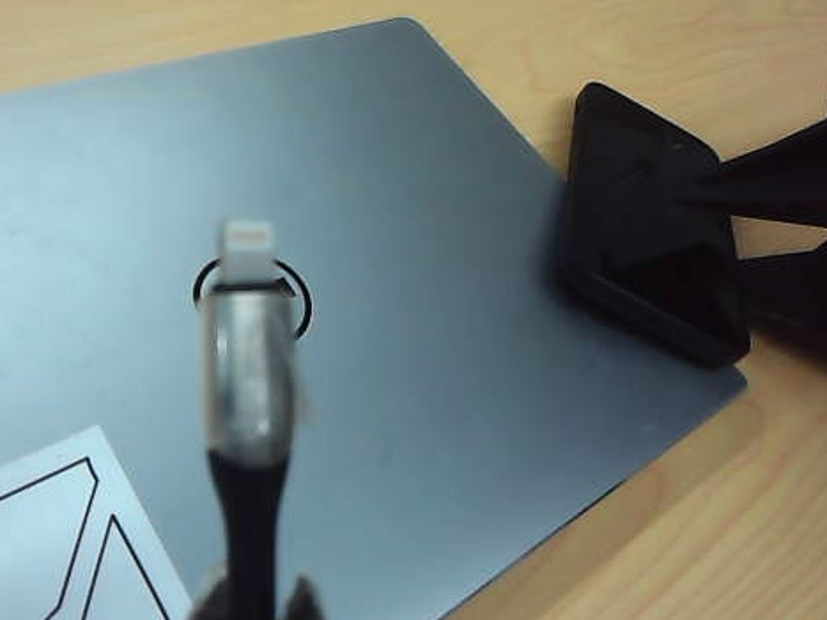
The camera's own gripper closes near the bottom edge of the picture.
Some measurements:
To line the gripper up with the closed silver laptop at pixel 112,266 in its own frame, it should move 6.5 cm left and 4.2 cm down.
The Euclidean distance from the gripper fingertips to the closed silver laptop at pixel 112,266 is 18.3 cm.
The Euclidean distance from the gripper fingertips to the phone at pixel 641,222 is 28.2 cm.
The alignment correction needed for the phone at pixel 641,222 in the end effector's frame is 13.3 cm right and 6.0 cm down.
